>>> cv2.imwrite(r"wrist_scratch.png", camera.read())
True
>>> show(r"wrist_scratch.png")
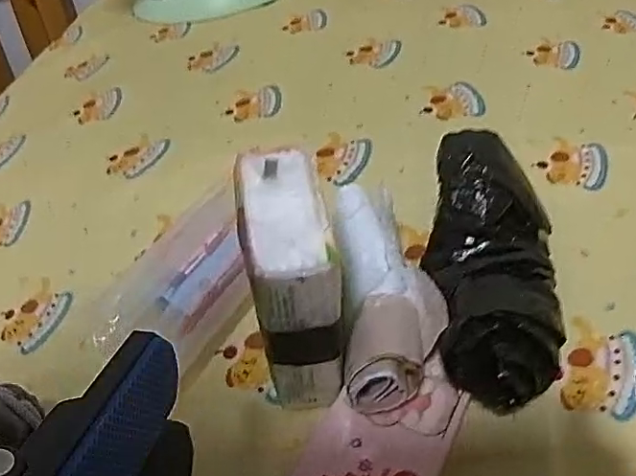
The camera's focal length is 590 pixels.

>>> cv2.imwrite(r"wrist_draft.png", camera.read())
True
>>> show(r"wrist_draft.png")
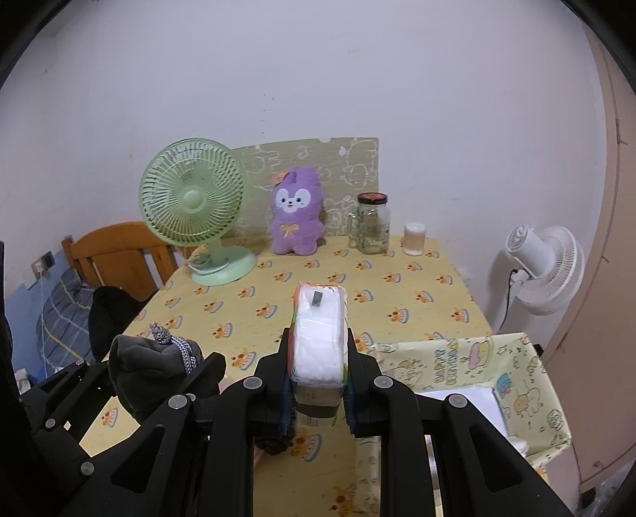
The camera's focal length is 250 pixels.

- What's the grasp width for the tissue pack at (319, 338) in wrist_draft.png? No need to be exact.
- 2 cm
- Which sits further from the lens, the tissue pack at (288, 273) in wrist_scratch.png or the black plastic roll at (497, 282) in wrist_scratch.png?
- the black plastic roll
